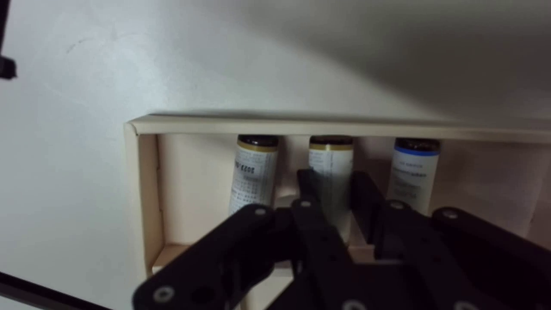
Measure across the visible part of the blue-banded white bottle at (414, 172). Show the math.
Actual size ~ 2.3 cm
Edges: (391, 168), (434, 177)
Size in pixels = sqrt((434 - 391)**2 + (177 - 168)**2) = 44 px
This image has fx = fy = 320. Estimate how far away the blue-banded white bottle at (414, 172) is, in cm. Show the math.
Depth = focal length * actual size / size in pixels = 320 * 2.3 / 44 = 16.7 cm
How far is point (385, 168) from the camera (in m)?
0.199
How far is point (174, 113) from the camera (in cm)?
18.9
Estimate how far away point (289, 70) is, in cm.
18.5
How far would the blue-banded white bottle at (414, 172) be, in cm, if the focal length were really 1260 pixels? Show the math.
Depth = focal length * actual size / size in pixels = 1260 * 2.3 / 44 = 65.9 cm
